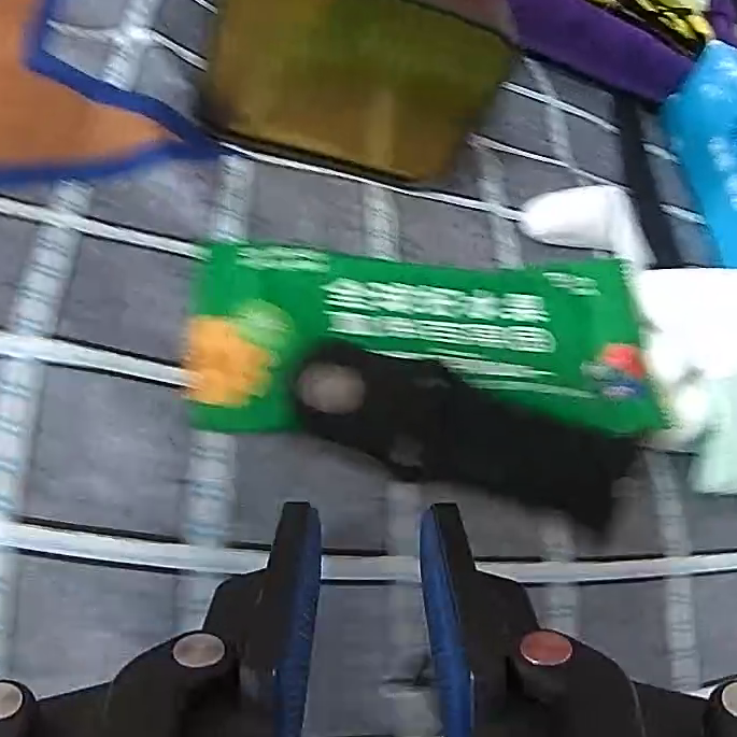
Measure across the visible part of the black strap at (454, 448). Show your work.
Actual span ≈ 2.4 cm
Opposite edges: (442, 482), (477, 388)
Apparent span = √((477 - 442)² + (482 - 388)²) = 100 px
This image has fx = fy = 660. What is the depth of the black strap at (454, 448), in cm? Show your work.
Depth = focal length × actual span / apparent span = 660 × 2.4 / 100 = 15.8 cm
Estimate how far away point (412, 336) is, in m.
0.161
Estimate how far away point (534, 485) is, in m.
0.159
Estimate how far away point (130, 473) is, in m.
0.125
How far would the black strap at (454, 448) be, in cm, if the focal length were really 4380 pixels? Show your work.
Depth = focal length × actual span / apparent span = 4380 × 2.4 / 100 = 105.1 cm
